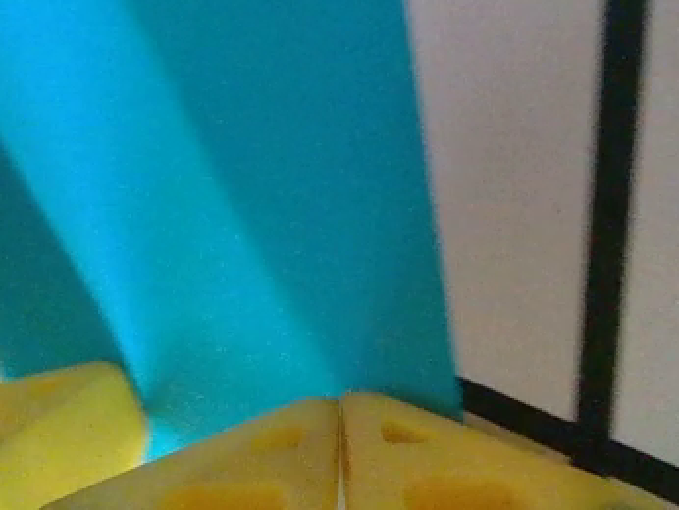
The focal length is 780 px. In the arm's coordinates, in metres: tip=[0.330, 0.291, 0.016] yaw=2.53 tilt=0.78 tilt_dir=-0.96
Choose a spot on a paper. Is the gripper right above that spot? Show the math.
Paper: at (167, 24)
Where the gripper would land: (362, 420)
Error right in the picture ~ -0.029 m
Error up in the picture ~ 0.048 m
Picture right, in the arm's axes = (cos(yaw), sin(yaw)) = (cos(2.53), sin(2.53)) = (-0.819, 0.574)
Picture up, in the arm's axes = (-sin(yaw), cos(yaw)) = (-0.574, -0.819)
Move = error right * picture right + error up * picture up = -0.029 * (-0.819, 0.574) + 0.048 * (-0.574, -0.819) = (-0.004, -0.056) m
Goal = tip + move = (0.330, 0.291) + (-0.004, -0.056) = (0.326, 0.235) m
Length of the move = sqrt((-0.004)**2 + (-0.056)**2) = 0.056 m
Lined up (within 0.02 m)? 0.056 >= 0.02, so no
